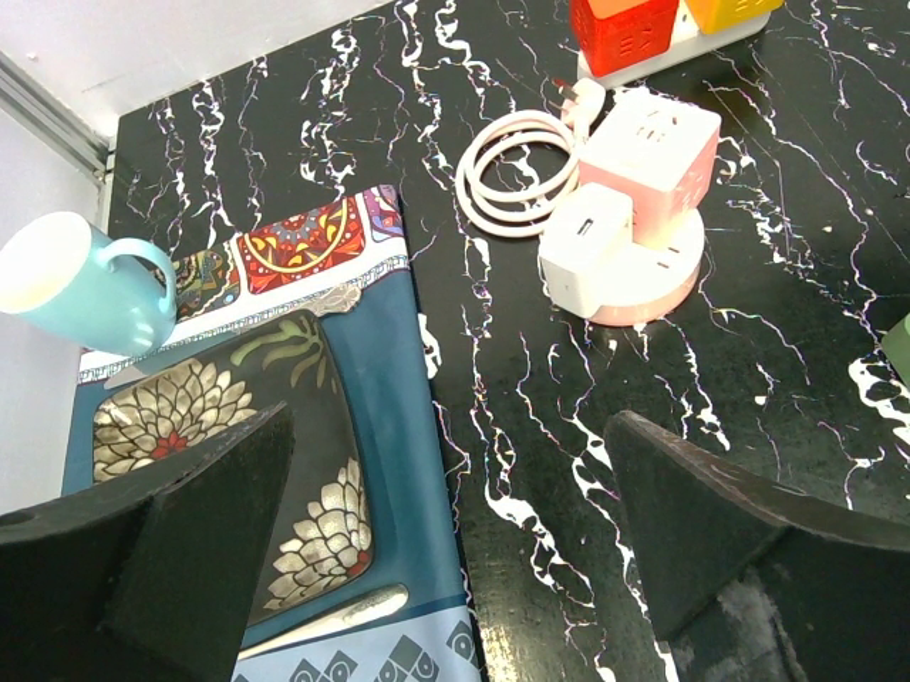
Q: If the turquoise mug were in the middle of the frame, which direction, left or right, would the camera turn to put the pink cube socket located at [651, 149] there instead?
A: right
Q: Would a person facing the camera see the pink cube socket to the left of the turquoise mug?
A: yes
